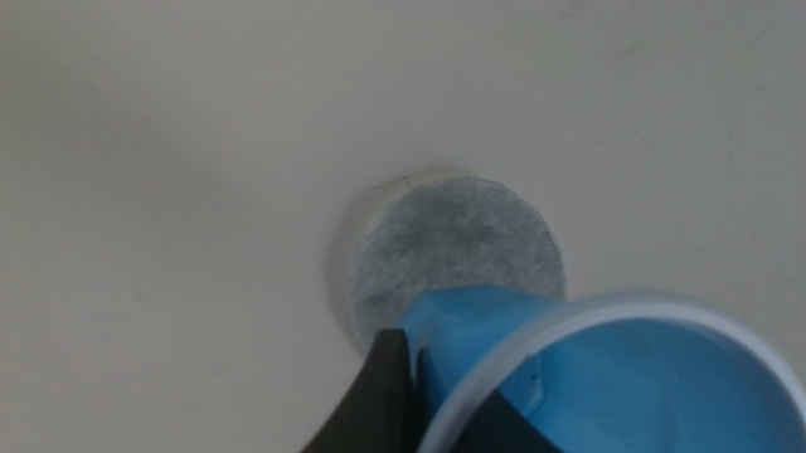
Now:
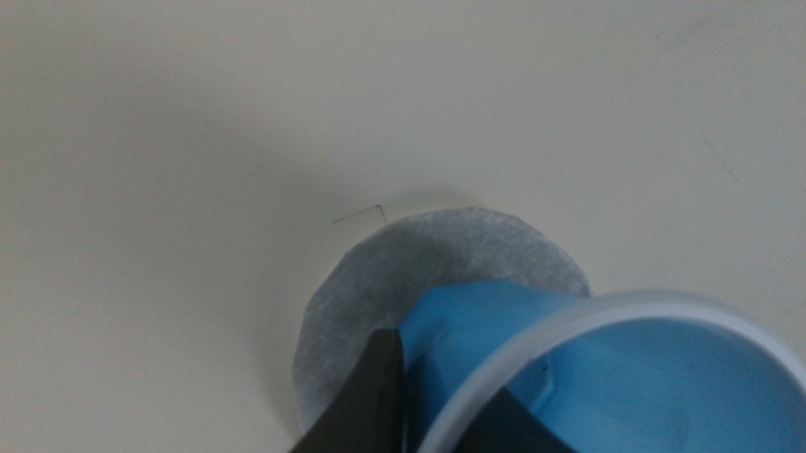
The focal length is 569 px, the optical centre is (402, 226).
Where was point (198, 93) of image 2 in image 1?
[283, 106]
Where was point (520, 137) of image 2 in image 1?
[504, 133]
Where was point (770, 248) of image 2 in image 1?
[687, 211]
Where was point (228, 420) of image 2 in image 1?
[307, 326]
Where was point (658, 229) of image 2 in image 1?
[603, 197]
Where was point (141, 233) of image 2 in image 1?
[247, 201]
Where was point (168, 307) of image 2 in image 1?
[266, 250]
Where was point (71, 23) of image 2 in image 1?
[198, 60]
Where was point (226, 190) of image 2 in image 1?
[303, 172]
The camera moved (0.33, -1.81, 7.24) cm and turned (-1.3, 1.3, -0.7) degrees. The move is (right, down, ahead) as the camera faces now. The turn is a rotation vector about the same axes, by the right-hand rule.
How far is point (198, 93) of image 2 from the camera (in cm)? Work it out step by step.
Same point in image 1: (283, 106)
Lens distortion: small
Without the rotation = (283, 106) rotated by (1.3, -1.3, 0.7) degrees = (270, 90)
Parallax in x = 270 − 198 = 72 px
Pixels from centre = 270 − 402 = -132 px
Depth = (focal length × move right − pixels from centre × move ahead) / parallax = (569 × 0.33 − (-132) × 7.24) / 72 = (187.77 − (-955.68)) / 72 = 1143.45 / 72 = 15.9 cm
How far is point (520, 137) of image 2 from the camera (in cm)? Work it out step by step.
Same point in image 1: (504, 133)
Lens distortion: small
Without the rotation = (504, 133) rotated by (1.3, -1.3, 0.7) degrees = (492, 121)
Parallax in x = 492 − 520 = -28 px
Pixels from centre = 492 − 402 = 90 px
Depth = (focal length × move right − pixels from centre × move ahead) / parallax = (569 × 0.33 − 90 × 7.24) / (-28) = (187.77 − 651.6) / (-28) = -463.83 / (-28) = 16.6 cm
